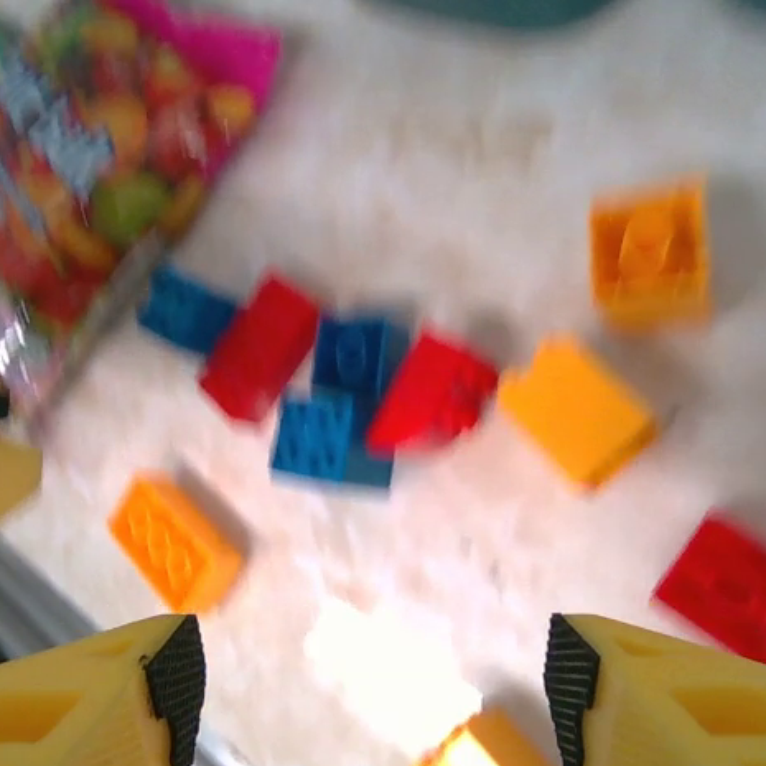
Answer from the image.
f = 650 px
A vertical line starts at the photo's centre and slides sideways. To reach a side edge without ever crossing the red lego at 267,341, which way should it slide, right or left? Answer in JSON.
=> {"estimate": "right"}
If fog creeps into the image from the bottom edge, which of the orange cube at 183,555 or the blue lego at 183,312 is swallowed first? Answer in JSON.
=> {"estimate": "the orange cube"}
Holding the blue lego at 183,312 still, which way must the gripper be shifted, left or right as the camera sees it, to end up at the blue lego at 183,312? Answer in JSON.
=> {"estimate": "left"}
